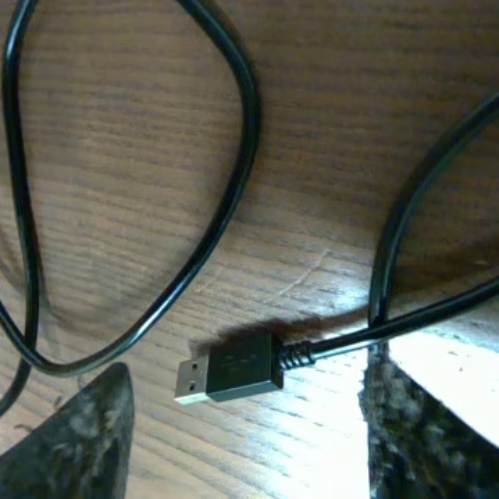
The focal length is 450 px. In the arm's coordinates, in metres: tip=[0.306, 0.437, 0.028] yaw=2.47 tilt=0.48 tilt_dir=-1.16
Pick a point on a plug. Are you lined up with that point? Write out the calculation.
Plug: pixel (235, 373)
Going straight down, the gripper lands at: (286, 355)
Gap right in the picture ≈ -0.013 m
Gap up in the picture ≈ -0.006 m
Picture right, in the arm's axes = (cos(yaw), sin(yaw)) = (cos(2.47), sin(2.47)) = (-0.783, 0.622)
Picture up, in the arm's axes = (-sin(yaw), cos(yaw)) = (-0.622, -0.783)
Move = gap right × picture right + gap up × picture up = -0.013 × (-0.783, 0.622) + (-0.006) × (-0.622, -0.783) = (0.014, -0.003) m
New position = tip + move = (0.306, 0.437) + (0.014, -0.003) = (0.320, 0.434) m
Distance to move = √(0.014² + (-0.003)²) = 0.014 m
Lined up (within 0.02 m)? 0.014 < 0.02, so yes
